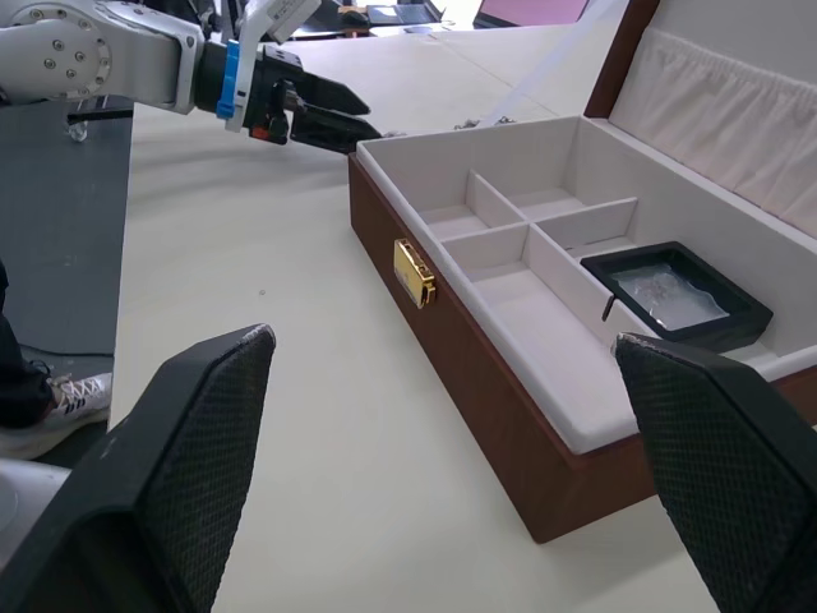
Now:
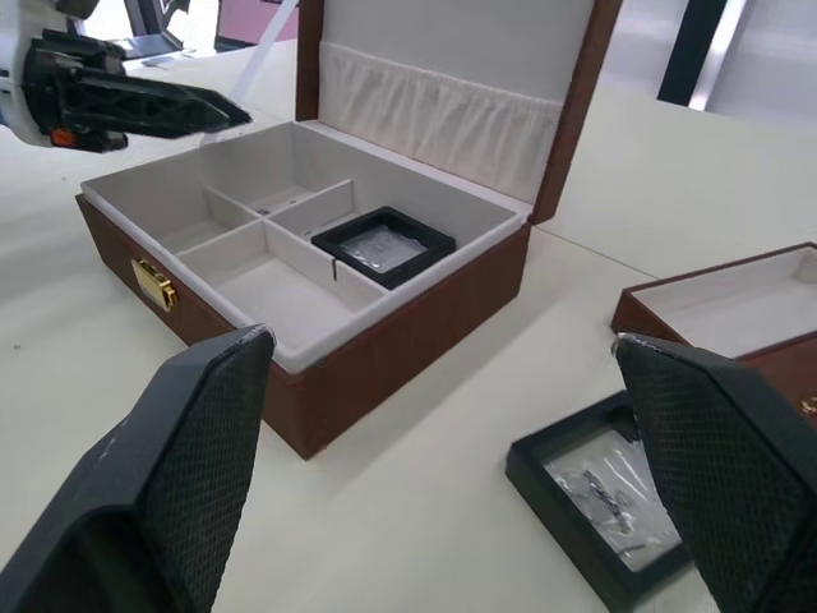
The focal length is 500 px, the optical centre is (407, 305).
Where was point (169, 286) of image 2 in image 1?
[431, 282]
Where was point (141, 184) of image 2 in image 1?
[410, 154]
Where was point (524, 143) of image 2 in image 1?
out of view
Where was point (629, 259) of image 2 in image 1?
out of view
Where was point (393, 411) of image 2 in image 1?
[654, 520]
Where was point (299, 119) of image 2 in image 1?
[588, 115]
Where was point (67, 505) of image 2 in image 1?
on the gripper
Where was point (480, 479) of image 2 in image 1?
out of view
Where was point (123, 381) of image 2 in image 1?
[350, 363]
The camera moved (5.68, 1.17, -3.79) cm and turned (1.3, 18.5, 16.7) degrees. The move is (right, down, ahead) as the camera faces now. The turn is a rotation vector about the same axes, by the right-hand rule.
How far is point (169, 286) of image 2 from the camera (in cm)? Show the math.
In image 1: (431, 282)
Lens distortion: small
Corrected for the turn = (431, 282) rotated by (-1.3, -18.5, -16.7) degrees = (262, 311)
Disparity in x = 262 − 169 = 93 px
Pixels from centre = 262 − 407 = -145 px
Depth = (focal length × move right − pixels from centre × move ahead) ÷ disparity = (500 × 5.68 − (-145) × (-3.79)) ÷ 93 = (2840 − 549.55) ÷ 93 = 2290.45 ÷ 93 = 24.6 cm
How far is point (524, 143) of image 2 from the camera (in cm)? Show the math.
In image 1: out of view, so can't triangulate
Depth ≈ 29.4 cm
